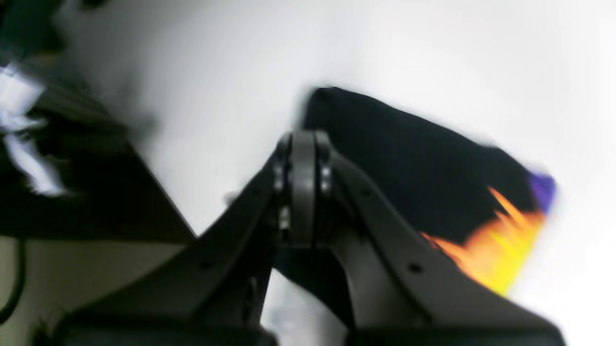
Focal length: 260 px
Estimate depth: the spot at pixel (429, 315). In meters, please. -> 0.046
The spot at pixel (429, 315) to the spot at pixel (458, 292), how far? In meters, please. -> 0.010
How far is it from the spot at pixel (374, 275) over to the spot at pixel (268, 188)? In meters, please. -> 0.041
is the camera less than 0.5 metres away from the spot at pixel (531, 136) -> Yep.
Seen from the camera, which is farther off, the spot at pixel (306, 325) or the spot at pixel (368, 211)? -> spot at pixel (306, 325)
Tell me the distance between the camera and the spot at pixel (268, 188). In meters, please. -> 0.085
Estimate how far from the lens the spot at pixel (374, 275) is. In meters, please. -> 0.065
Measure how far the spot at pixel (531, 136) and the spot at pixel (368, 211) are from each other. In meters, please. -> 0.247
